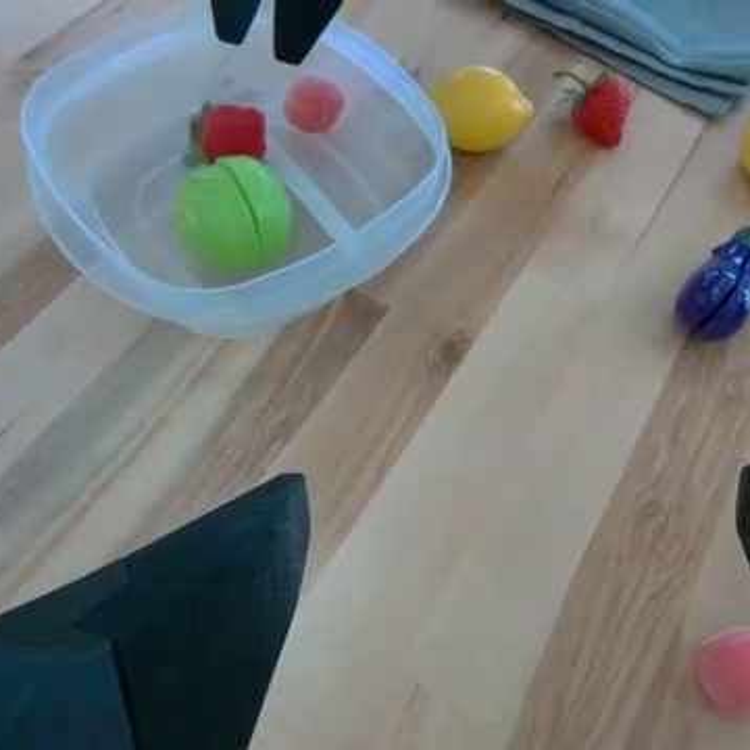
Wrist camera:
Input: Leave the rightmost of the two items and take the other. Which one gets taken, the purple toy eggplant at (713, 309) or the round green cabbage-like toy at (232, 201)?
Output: the round green cabbage-like toy
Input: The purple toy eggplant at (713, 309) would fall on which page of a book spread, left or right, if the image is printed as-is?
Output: right
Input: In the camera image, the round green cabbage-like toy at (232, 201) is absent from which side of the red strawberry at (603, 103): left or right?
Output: right
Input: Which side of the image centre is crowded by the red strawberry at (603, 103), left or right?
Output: right
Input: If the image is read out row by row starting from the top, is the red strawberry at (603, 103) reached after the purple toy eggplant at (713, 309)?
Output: no
